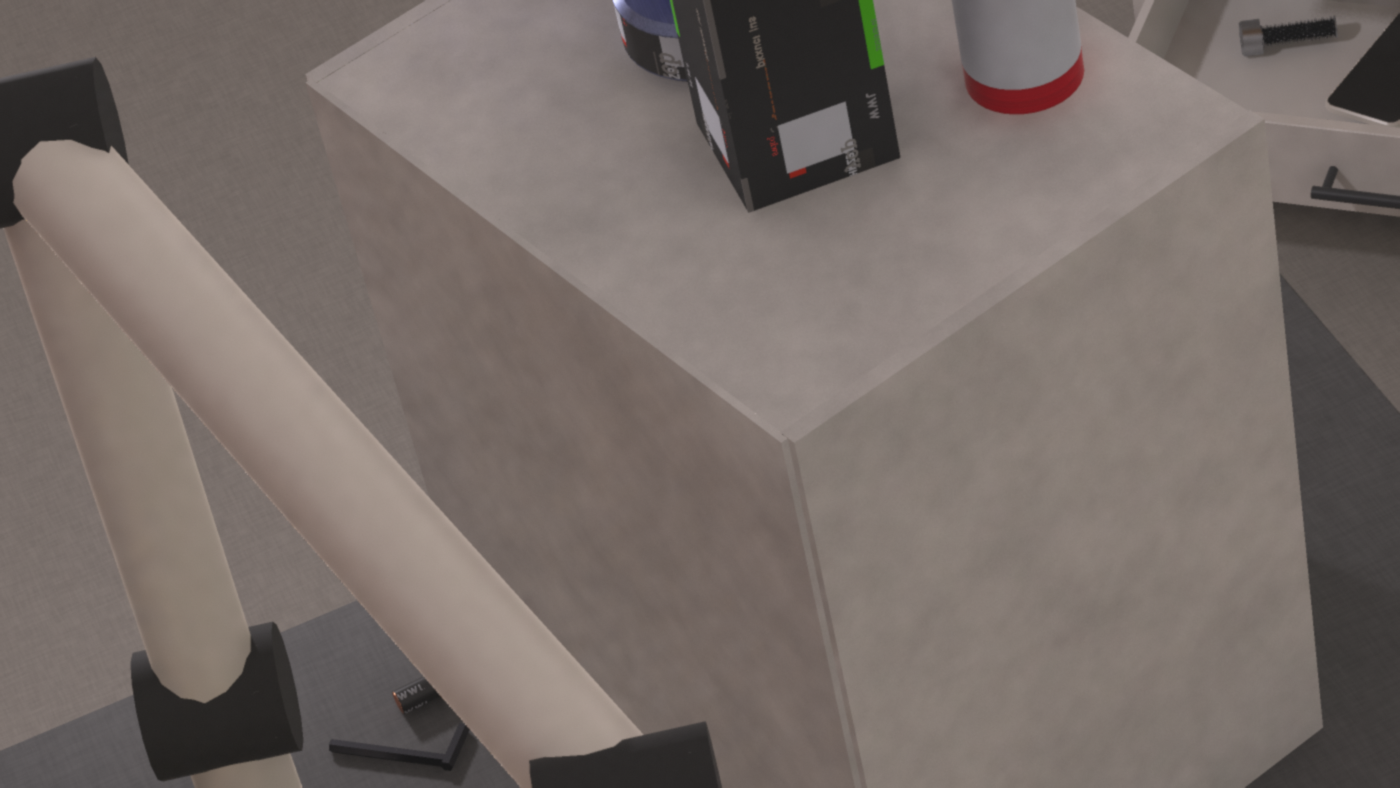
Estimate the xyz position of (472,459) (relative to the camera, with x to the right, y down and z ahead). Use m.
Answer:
(-0.115, 0.033, 2.124)

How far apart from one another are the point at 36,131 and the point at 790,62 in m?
0.33

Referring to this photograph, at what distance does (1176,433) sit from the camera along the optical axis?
1958 millimetres

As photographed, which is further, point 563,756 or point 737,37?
point 737,37

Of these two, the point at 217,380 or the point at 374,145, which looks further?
the point at 374,145

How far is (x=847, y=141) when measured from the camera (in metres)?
1.89

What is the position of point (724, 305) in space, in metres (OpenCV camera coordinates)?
(0.011, -0.039, 1.855)

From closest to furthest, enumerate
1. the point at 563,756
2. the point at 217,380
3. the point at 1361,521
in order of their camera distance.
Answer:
the point at 563,756
the point at 217,380
the point at 1361,521

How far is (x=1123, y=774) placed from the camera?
206.9cm

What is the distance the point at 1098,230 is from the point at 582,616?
0.40m

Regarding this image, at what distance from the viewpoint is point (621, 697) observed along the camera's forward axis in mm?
2140

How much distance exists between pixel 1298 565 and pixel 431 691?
490 mm

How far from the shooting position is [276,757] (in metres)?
2.06

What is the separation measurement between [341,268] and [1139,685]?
6.142ft

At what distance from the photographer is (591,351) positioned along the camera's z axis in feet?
6.26

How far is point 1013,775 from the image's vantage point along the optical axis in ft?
6.59

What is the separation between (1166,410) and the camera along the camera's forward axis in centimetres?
194.4
